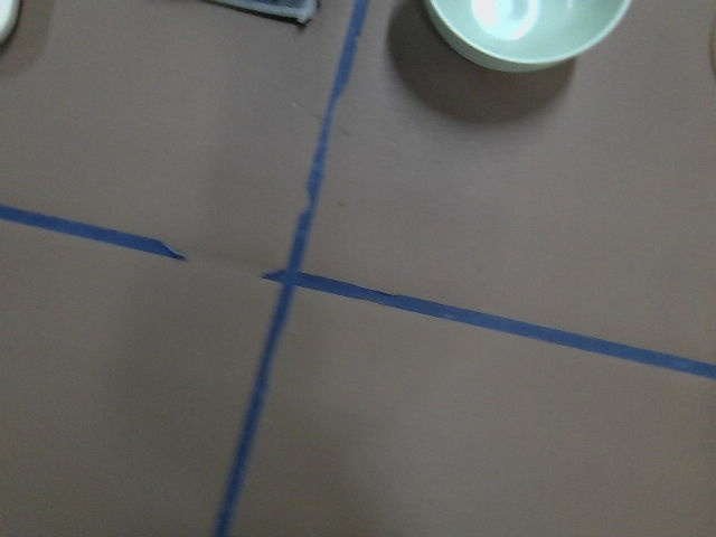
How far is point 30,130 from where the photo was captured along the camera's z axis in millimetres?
350

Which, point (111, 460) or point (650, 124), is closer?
point (111, 460)

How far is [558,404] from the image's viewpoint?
0.356 metres

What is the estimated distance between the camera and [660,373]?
0.359m

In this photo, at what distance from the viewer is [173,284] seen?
1.148 feet

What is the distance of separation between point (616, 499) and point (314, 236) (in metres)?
0.275

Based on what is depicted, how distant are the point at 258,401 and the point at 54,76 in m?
0.262

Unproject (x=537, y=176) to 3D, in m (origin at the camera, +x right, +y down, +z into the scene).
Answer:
(0.124, -0.063, 0.361)

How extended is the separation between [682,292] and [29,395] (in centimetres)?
45.1

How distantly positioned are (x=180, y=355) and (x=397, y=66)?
0.814 feet

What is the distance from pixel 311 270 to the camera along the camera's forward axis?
0.354 m

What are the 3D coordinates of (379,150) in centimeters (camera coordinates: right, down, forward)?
(1.4, -8.1, 35.8)

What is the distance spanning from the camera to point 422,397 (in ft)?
1.157

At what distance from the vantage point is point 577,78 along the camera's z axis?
0.365 m

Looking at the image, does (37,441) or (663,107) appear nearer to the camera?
(37,441)

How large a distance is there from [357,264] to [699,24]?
0.302 meters

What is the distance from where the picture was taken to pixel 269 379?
0.349 m

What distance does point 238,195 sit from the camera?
1.160 ft

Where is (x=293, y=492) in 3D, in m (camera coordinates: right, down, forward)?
(-0.044, 0.151, 0.346)

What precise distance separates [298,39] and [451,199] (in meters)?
0.154
